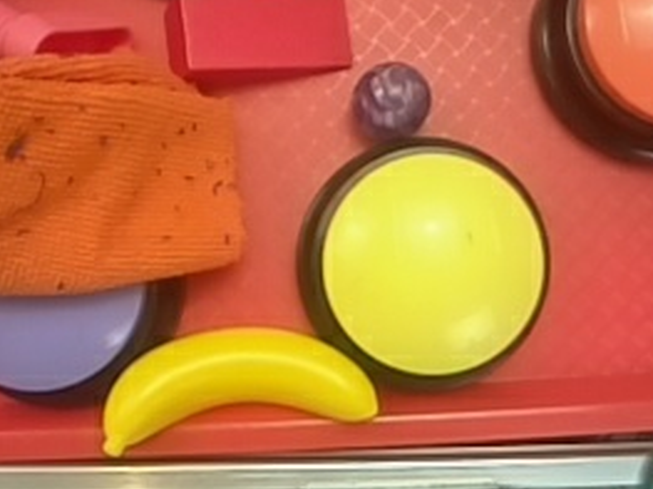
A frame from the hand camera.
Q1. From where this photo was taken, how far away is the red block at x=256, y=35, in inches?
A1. 11.0

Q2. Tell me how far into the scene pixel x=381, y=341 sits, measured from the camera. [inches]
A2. 10.4

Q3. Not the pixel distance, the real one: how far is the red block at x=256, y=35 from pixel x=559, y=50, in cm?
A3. 10.3

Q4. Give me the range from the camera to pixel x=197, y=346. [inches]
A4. 10.9

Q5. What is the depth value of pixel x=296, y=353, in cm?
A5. 27.6

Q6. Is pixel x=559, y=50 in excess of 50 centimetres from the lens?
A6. no

